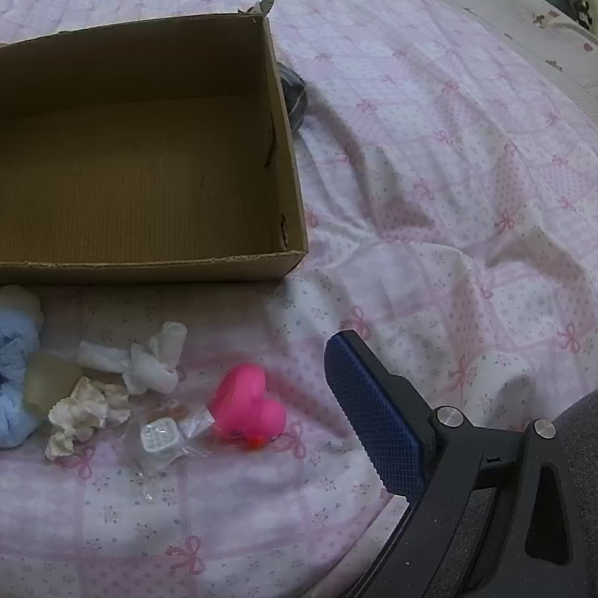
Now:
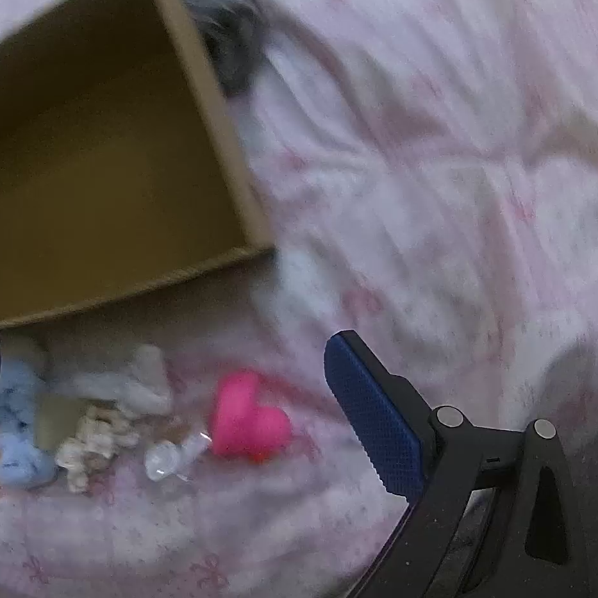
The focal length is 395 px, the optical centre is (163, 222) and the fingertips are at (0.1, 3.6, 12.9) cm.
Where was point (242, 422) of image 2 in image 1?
[257, 402]
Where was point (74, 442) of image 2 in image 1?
[71, 403]
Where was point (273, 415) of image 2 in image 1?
[275, 407]
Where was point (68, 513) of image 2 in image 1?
[33, 480]
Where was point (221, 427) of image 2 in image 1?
[232, 407]
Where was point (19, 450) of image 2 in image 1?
out of view
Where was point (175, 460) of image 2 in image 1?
[177, 435]
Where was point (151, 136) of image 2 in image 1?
[197, 159]
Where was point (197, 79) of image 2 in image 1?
[277, 121]
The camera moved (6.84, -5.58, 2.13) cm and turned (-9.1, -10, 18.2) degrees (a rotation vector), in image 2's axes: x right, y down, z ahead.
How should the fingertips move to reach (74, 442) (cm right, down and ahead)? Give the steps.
Match in image 1: (71, 403)
Lens distortion: too large to triangulate
Depth ≈ 21.2 cm
Right of the camera ≈ -5.5 cm
Down from the camera ≈ 13.6 cm
From the fingertips = (right, down, depth) - fingertips = (-5.5, 13.6, 21.2) - (0.1, 3.6, 12.9) = (-5.6, 10.0, 8.3) cm
Would the fingertips close on that exact spot? no
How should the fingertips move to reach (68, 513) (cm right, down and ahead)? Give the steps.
Match in image 1: (33, 480)
Lens distortion: too large to triangulate
Depth ≈ 20.4 cm
Right of the camera ≈ -6.3 cm
Down from the camera ≈ 19.3 cm
From the fingertips = (right, down, depth) - fingertips = (-6.3, 19.3, 20.4) - (0.1, 3.6, 12.9) = (-6.4, 15.7, 7.5) cm
Would the fingertips close on that exact spot? no
